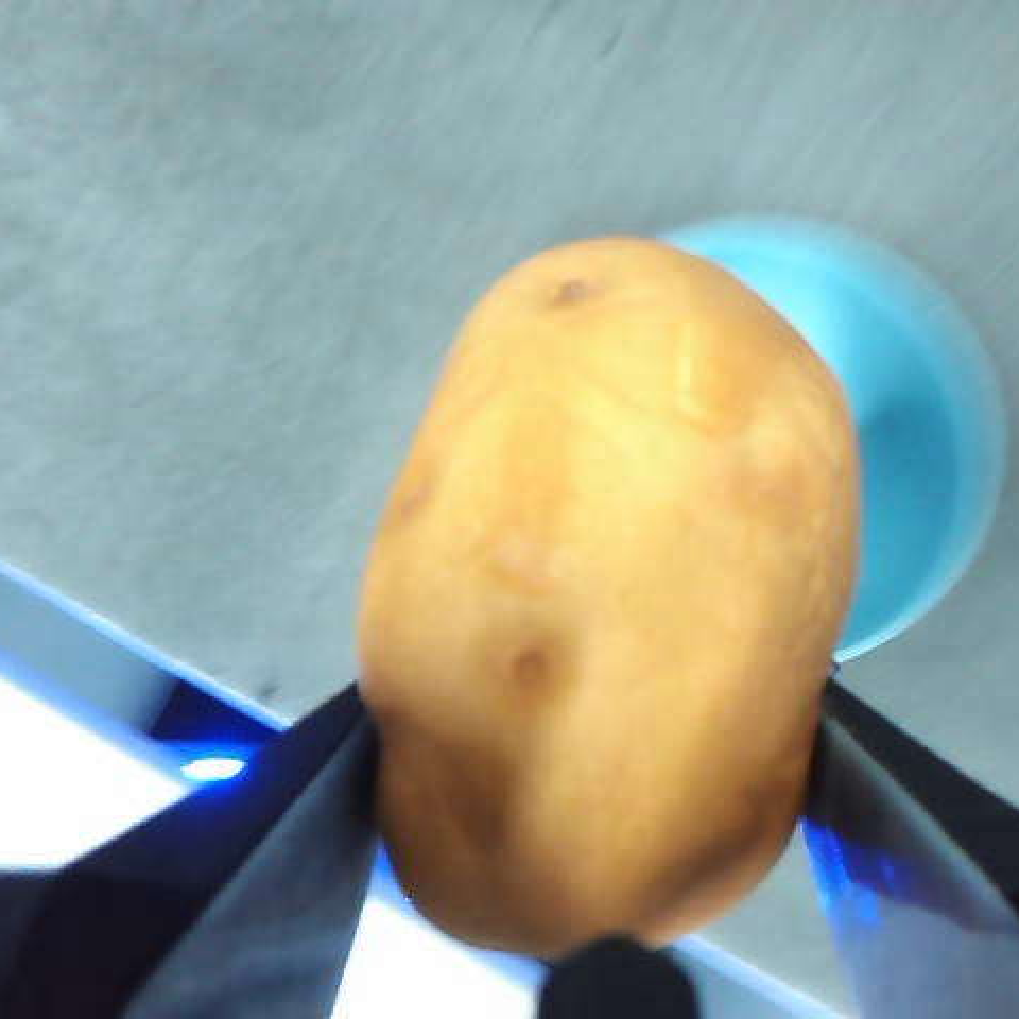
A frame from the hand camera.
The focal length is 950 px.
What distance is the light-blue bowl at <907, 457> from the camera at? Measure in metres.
0.264 metres
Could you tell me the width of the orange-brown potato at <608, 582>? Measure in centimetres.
5.3 centimetres
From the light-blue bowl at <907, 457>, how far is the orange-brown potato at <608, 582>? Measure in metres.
0.191 metres
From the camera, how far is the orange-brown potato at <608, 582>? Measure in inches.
3.7 inches
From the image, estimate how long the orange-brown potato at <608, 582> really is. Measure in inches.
3.2 inches
